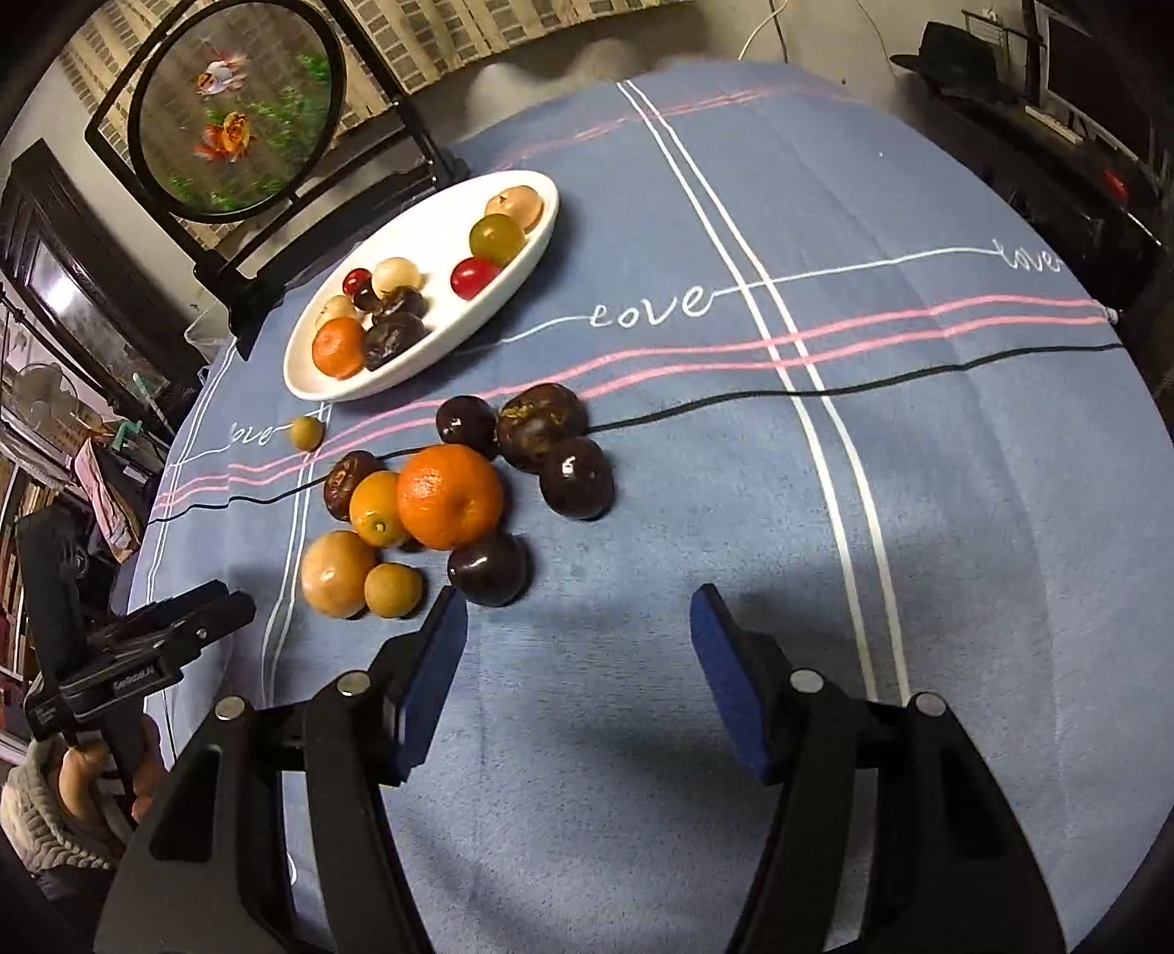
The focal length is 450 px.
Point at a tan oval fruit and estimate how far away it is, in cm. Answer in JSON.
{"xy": [336, 564], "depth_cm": 19.2}
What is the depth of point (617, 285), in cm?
24.1
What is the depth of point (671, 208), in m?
0.255
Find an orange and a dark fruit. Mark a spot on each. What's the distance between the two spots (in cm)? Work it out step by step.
Orange: at (450, 492), depth ≈ 17.5 cm
Dark fruit: at (544, 415), depth ≈ 19.2 cm
Difference across the image ≈ 4.9 cm
Depth difference = 19.2 − 17.5 = 1.7 cm
Straight-line distance = √(difference across the image² + depth difference²) = √(4.9² + 1.7²) = 5.2 cm
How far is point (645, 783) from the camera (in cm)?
12.8
